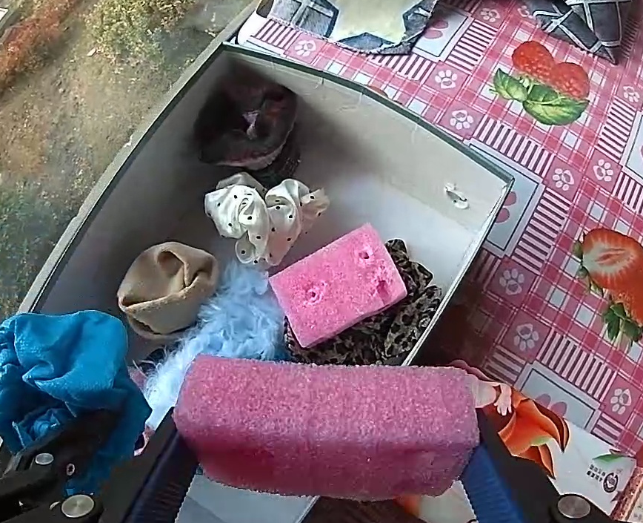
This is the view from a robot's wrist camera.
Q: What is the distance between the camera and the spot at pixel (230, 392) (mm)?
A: Roughly 101 millimetres.
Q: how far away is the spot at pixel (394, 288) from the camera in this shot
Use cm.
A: Roughly 25.4 centimetres.
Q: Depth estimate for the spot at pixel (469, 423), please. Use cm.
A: Roughly 9.5 centimetres.
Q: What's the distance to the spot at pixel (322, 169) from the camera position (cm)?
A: Roughly 34.3 centimetres.
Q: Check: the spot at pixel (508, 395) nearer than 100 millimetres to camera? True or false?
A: False.
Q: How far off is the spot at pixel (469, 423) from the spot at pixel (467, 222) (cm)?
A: Roughly 23.1 centimetres.
